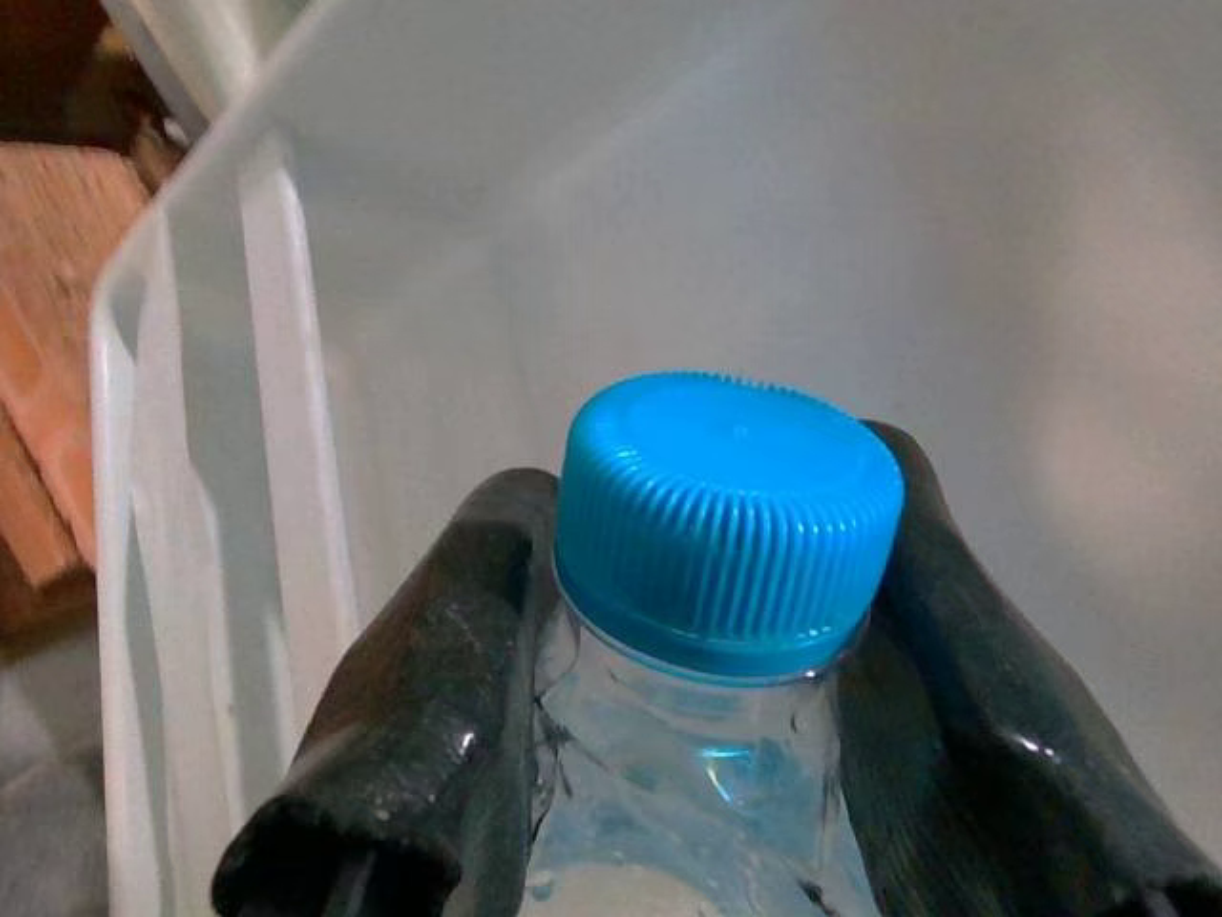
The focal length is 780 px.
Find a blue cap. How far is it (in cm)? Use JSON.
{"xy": [728, 524], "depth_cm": 5.8}
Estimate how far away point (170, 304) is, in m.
0.221
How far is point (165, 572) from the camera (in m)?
0.213
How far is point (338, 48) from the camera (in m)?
0.195
